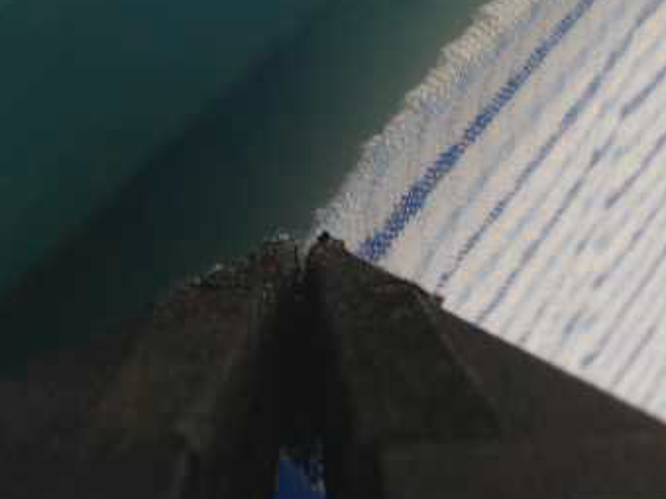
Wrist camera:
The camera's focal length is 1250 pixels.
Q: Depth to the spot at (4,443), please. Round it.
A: 4 in
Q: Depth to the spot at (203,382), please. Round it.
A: 4 in
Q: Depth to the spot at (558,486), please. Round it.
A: 3 in
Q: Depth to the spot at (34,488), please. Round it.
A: 3 in
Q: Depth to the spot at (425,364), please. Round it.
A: 5 in
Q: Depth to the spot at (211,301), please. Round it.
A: 5 in
